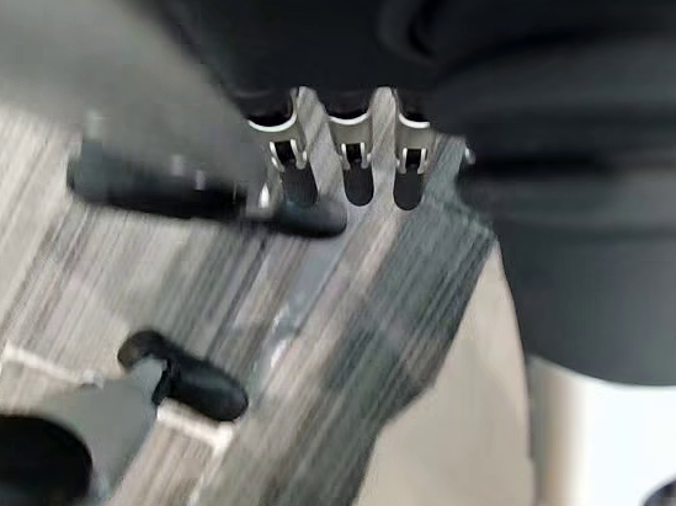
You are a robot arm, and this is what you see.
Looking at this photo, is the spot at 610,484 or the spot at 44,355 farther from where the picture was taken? The spot at 44,355
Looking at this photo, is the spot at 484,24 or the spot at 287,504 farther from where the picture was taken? The spot at 287,504
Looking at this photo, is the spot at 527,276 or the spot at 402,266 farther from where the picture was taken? The spot at 402,266
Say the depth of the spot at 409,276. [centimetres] 59.9 cm
